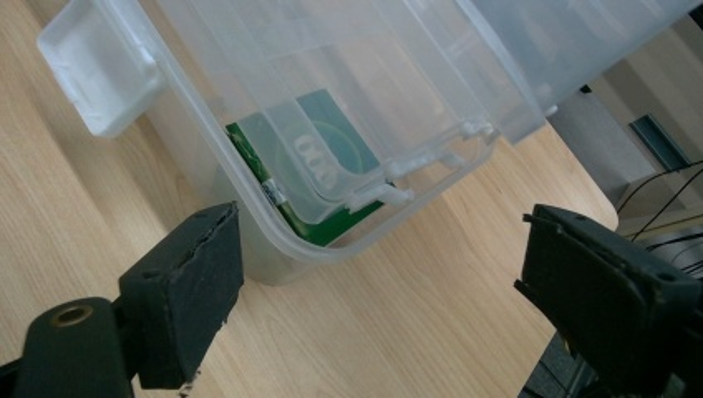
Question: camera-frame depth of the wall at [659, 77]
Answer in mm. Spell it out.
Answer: One thousand one hundred two millimetres

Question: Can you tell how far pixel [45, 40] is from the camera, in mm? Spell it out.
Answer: One hundred ninety-four millimetres

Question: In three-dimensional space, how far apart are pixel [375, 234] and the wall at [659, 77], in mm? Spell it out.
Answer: One thousand three hundred sixty-three millimetres

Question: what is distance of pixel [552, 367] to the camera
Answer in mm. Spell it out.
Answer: One thousand one hundred fifty-eight millimetres

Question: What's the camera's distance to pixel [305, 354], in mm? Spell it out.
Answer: Two hundred forty-four millimetres

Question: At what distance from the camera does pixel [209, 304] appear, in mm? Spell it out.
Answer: Seventy-nine millimetres

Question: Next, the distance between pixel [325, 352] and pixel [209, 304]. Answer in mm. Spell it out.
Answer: One hundred ninety-two millimetres

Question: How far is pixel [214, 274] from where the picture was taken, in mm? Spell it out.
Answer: Eighty-one millimetres

